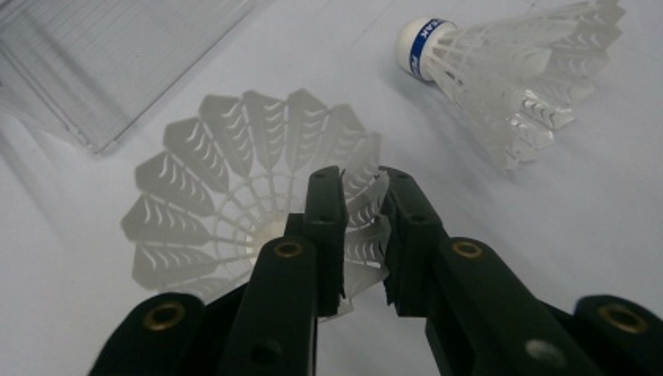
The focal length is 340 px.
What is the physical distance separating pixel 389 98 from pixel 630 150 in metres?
0.10

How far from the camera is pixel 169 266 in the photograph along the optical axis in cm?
13.3

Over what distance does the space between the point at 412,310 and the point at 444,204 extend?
0.258 feet

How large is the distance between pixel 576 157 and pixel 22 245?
27.2 centimetres

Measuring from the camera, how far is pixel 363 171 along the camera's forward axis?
0.375 feet

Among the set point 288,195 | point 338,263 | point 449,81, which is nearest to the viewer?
point 338,263

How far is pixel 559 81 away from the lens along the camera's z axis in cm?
15.2

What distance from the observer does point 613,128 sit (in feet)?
0.48

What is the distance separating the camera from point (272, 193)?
158 millimetres

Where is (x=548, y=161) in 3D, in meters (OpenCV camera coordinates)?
(0.094, -0.011, 0.147)

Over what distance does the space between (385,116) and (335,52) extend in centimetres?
4.8

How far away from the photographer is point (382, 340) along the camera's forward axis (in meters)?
0.14

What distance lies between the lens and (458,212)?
0.481ft

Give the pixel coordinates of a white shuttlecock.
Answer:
[234,212]

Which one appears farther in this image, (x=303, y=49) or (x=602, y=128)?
(x=303, y=49)

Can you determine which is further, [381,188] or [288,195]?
[288,195]

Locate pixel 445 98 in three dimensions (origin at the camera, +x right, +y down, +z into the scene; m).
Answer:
(0.055, -0.043, 0.165)

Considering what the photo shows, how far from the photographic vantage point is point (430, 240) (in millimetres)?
77
